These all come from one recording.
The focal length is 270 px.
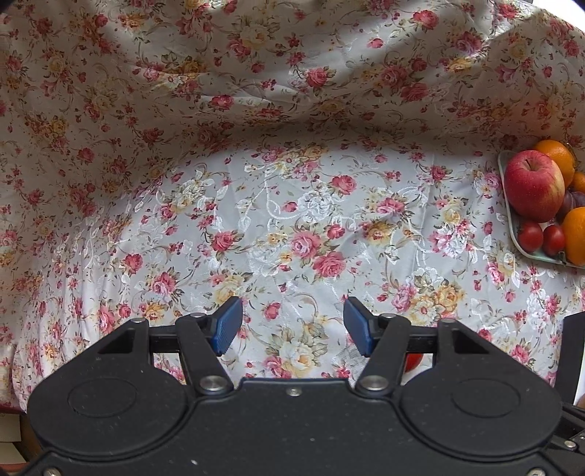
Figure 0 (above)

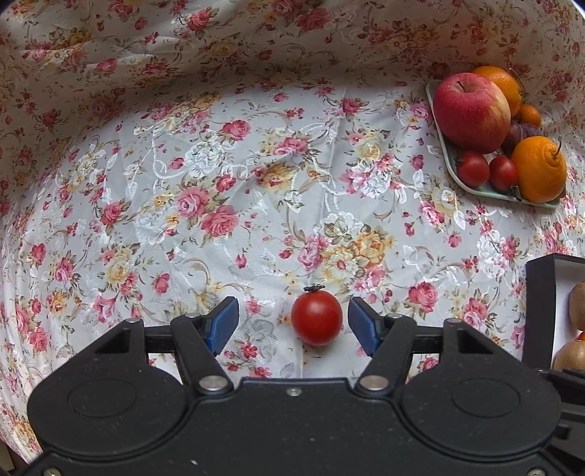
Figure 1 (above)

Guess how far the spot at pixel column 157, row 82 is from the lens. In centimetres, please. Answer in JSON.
{"result_cm": 23.6}

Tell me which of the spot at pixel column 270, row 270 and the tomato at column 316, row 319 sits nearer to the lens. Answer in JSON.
{"result": "tomato at column 316, row 319"}

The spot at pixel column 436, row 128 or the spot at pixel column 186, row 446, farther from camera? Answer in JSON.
{"result": "spot at pixel column 436, row 128"}

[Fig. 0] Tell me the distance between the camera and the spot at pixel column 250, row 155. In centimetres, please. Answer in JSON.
{"result_cm": 30.7}

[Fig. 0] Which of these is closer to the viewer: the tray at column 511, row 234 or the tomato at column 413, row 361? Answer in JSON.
{"result": "tomato"}

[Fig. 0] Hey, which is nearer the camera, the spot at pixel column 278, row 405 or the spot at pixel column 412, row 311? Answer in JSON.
{"result": "spot at pixel column 278, row 405"}

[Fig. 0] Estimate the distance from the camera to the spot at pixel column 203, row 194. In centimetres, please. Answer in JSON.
{"result_cm": 29.5}

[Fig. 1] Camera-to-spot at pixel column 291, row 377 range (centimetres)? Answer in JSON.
{"result_cm": 17.2}

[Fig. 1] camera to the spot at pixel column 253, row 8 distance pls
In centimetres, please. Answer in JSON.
{"result_cm": 17.0}

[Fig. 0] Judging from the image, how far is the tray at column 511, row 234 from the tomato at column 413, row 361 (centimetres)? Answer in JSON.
{"result_cm": 17.4}

